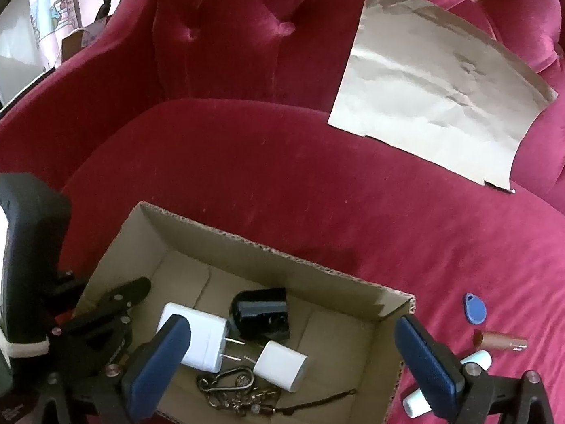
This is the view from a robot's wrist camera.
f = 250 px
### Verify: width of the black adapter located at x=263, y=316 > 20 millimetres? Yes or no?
Yes

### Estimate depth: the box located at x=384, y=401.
11 centimetres

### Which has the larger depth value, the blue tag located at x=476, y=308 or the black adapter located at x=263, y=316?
The blue tag

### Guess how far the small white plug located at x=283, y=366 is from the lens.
15 centimetres

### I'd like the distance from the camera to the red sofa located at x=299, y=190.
26 centimetres

